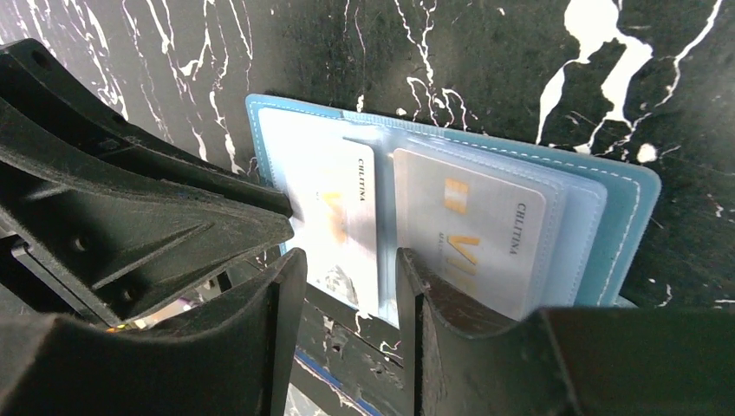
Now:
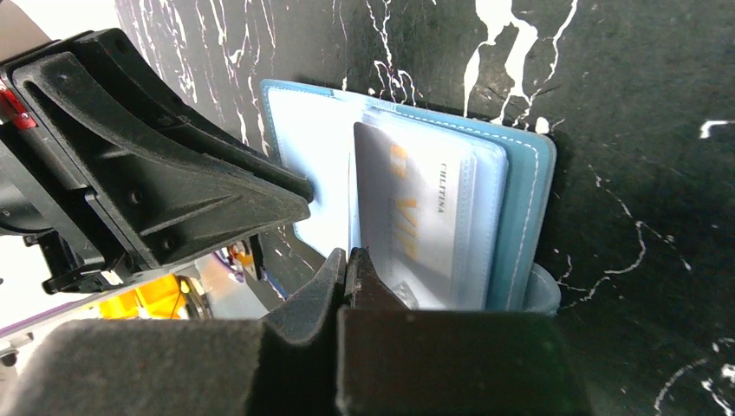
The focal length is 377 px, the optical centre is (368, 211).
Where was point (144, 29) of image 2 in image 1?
[37, 31]
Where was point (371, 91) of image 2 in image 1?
[401, 111]
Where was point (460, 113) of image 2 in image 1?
[531, 140]
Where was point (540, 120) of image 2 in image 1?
[645, 146]
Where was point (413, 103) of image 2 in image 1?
[462, 126]
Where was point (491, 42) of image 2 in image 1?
[584, 61]
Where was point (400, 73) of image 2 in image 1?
[445, 92]
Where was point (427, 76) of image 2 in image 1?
[486, 96]
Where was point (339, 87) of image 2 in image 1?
[352, 106]
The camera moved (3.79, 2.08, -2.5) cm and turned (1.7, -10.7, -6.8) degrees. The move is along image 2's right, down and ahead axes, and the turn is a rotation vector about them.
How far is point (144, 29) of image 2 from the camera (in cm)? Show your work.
Same point in image 1: (37, 31)
Lens distortion: small
With the camera's turn undone = (37, 31) rotated by (-1.7, 10.7, 6.8) degrees = (167, 37)
Shift in x = 167 - 144 = 23 px
Pixels from centre = 167 - 368 = -201 px
Depth = (focal length * move right - pixels from centre * move ahead) / shift = (377 * 3.79 - (-201) * (-2.5)) / 23 = (1428.83 - 502.5) / 23 = 926.33 / 23 = 40.3 cm
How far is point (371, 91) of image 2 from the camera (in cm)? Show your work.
Same point in image 1: (401, 111)
Lens distortion: small
With the camera's turn undone = (401, 111) rotated by (-1.7, 10.7, 6.8) degrees = (485, 128)
Shift in x = 485 - 371 = 114 px
Pixels from centre = 485 - 368 = 117 px
Depth = (focal length * move right - pixels from centre * move ahead) / shift = (377 * 3.79 - 117 * (-2.5)) / 114 = (1428.83 - (-292.5)) / 114 = 1721.33 / 114 = 15.1 cm
